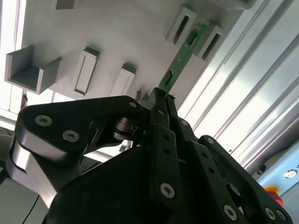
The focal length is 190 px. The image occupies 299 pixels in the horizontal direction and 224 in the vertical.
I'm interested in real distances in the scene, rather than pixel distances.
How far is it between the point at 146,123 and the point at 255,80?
18.8cm

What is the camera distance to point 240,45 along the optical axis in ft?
0.703

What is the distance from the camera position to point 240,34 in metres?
0.208

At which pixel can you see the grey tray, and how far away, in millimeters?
[117, 32], 204 millimeters

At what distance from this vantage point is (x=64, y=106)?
3.39 inches

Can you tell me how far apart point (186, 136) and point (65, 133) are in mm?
69

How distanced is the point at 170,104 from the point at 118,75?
10.7cm

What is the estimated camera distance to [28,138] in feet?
0.220

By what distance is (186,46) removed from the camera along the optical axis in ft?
0.522

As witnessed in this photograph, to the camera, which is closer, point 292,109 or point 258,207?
point 258,207

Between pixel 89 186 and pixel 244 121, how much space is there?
0.261m

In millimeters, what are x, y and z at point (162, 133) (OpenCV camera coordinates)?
(7, 12, 96)

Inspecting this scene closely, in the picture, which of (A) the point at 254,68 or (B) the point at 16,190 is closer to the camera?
(A) the point at 254,68

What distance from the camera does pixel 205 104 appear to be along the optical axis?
25.7cm

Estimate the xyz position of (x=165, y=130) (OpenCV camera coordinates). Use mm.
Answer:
(9, 11, 100)

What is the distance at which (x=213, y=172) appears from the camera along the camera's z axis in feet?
0.277

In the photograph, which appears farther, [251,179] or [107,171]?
[251,179]

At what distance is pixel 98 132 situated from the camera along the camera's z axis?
0.099 metres
